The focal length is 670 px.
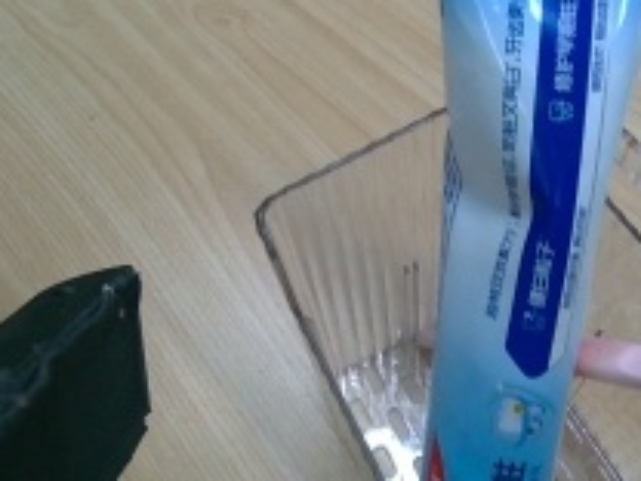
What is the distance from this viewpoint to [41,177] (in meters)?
0.33

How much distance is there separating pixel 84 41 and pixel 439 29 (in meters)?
0.20

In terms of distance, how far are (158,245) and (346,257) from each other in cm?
12.3

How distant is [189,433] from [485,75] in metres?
0.17

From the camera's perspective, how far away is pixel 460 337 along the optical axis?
16.6 centimetres

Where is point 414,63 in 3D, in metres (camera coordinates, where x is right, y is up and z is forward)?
(0.050, 0.092, 0.346)

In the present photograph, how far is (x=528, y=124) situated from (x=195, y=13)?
0.948 feet

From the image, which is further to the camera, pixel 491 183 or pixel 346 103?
pixel 346 103

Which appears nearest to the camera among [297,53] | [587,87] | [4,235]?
[587,87]

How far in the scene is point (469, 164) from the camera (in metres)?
0.16

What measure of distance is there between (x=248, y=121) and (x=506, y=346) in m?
0.21

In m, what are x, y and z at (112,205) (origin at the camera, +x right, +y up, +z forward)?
(-0.094, 0.016, 0.315)

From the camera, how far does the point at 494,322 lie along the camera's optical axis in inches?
6.19

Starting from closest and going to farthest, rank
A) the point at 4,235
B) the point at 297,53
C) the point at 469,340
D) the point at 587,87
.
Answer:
the point at 587,87
the point at 469,340
the point at 4,235
the point at 297,53

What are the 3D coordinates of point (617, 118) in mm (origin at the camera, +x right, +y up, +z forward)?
(66, 27, 143)

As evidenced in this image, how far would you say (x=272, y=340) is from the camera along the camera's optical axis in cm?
26.6

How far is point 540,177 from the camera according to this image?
0.14 metres

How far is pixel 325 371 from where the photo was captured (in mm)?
165

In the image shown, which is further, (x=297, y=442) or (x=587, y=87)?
(x=297, y=442)

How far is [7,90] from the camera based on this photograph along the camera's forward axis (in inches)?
14.49

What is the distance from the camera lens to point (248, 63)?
359 mm

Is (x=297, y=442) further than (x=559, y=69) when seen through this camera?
Yes

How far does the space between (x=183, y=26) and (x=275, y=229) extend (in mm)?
246
